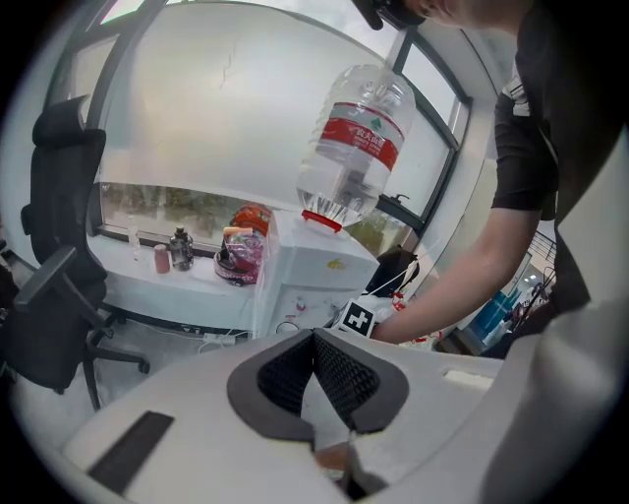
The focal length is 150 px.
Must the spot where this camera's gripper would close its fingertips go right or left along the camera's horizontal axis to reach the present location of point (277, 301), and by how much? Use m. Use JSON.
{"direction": "left", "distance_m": 0.104}

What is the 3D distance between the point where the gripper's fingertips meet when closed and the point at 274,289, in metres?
0.266

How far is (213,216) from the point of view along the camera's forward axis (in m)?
0.907

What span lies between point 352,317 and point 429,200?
4.681 ft

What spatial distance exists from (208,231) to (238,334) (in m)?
0.740

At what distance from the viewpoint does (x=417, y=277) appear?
1194 millimetres

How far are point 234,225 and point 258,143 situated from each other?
1.539ft

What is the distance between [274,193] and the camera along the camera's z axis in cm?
82.4

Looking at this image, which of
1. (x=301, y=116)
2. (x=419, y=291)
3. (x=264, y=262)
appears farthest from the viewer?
(x=419, y=291)

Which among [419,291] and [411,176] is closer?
[411,176]

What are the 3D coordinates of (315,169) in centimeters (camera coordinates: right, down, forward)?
(0.5, -19.7, 32.7)

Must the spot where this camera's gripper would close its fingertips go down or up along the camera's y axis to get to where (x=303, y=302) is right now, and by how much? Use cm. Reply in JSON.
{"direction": "down", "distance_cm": 8.7}

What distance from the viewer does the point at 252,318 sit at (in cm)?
75.6

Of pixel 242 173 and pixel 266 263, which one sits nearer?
pixel 266 263

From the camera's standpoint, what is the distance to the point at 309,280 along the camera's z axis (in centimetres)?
36.2

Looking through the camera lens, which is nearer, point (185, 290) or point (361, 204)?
point (361, 204)

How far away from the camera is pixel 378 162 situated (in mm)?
296

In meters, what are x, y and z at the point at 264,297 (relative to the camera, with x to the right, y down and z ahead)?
(-0.136, 0.126, 0.394)

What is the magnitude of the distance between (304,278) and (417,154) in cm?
125.3

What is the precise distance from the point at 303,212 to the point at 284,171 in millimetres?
556

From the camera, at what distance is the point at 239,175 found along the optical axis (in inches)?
28.49

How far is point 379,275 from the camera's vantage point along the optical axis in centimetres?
105.4

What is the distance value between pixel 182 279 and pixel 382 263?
126.7 centimetres

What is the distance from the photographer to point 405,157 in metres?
0.868

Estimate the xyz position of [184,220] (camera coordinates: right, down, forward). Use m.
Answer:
(-0.937, -0.229, 0.865)

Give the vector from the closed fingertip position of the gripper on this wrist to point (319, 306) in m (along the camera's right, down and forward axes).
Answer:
(0.012, 0.121, 0.354)

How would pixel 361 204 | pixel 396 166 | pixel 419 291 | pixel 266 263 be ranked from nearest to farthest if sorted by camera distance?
1. pixel 361 204
2. pixel 266 263
3. pixel 396 166
4. pixel 419 291
